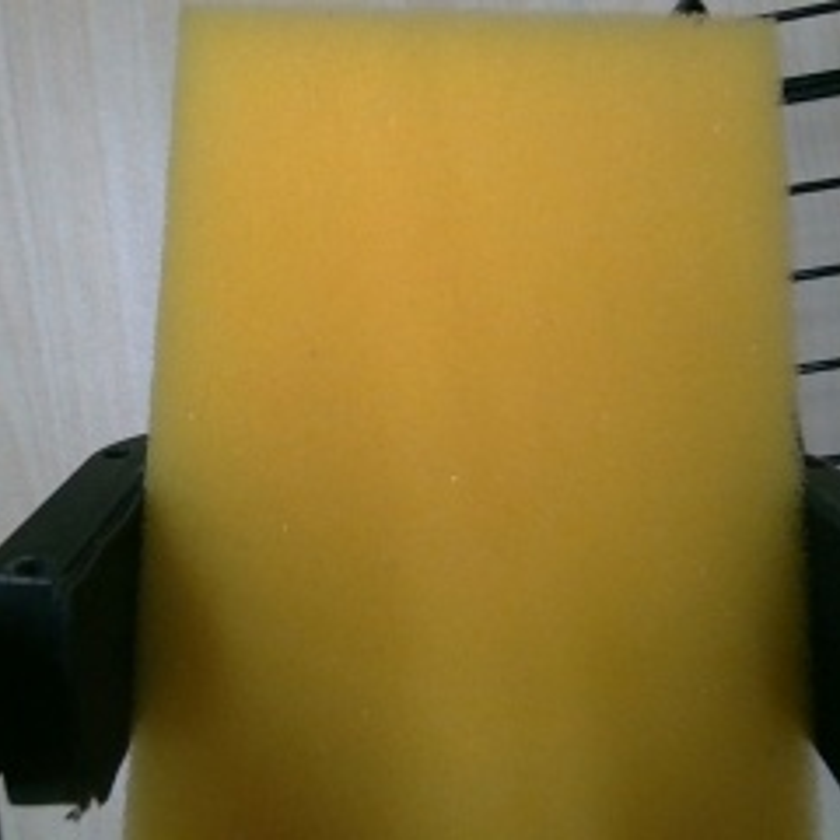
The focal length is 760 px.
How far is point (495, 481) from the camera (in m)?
0.07
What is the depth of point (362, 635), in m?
0.07
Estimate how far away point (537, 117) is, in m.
0.07
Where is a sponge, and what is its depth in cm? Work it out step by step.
Pixel: (474, 421)
Opposite edges: (152, 425), (796, 425)
Size in the image = 796 - 152 = 644 px
Physical size ≈ 6.0 cm
Distance from the camera = focal length * physical size / size in the image = 760 * 6.0 / 644 = 7.1 cm
